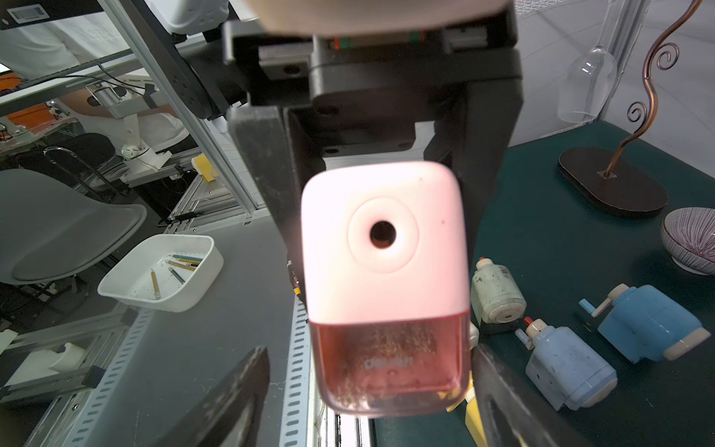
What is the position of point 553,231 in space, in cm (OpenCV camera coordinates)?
(37.2, 2.7, 50.1)

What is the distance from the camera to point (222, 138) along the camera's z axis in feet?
2.107

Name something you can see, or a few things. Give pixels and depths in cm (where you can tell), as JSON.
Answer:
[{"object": "pink pencil sharpener", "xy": [381, 240], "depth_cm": 7.8}, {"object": "shavings", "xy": [390, 340]}]

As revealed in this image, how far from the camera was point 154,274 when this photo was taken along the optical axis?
0.641 meters

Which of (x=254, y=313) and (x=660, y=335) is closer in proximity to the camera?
(x=660, y=335)

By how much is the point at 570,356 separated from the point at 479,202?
310 millimetres

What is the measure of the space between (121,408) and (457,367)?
1.997 ft

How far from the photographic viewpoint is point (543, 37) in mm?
553

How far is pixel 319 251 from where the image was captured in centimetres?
7.6

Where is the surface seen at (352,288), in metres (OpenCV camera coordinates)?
(-0.004, 0.020, 0.076)

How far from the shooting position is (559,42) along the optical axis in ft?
1.841

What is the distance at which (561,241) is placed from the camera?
48.2 cm

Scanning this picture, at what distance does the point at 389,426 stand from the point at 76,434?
50.7 centimetres

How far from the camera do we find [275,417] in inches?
14.47

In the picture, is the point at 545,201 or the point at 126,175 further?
the point at 126,175

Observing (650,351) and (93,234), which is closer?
(650,351)

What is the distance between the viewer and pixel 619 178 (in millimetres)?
541

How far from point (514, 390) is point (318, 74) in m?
0.105
